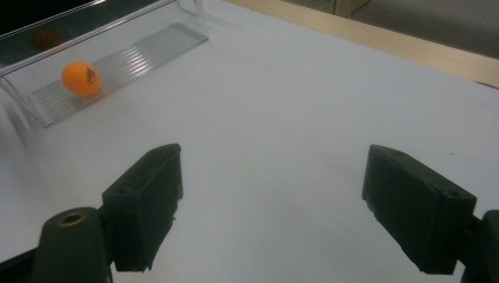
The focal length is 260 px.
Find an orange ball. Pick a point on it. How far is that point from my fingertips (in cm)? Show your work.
Where the fingertips would meet: at (269, 156), depth ≈ 11.2 cm
Orange ball: at (80, 77), depth ≈ 29.9 cm
Forward = object depth - fingertip depth = 29.9 - 11.2 = 18.7 cm
Right of the fingertips ≈ -20.7 cm
Down from the fingertips ≈ -8.2 cm
Total distance = √(forward² + right² + down²) = √(18.7² + (-20.7)² + (-8.2)²) = 29.1 cm
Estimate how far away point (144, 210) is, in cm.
6.7
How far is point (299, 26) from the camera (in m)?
0.399
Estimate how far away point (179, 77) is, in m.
0.339
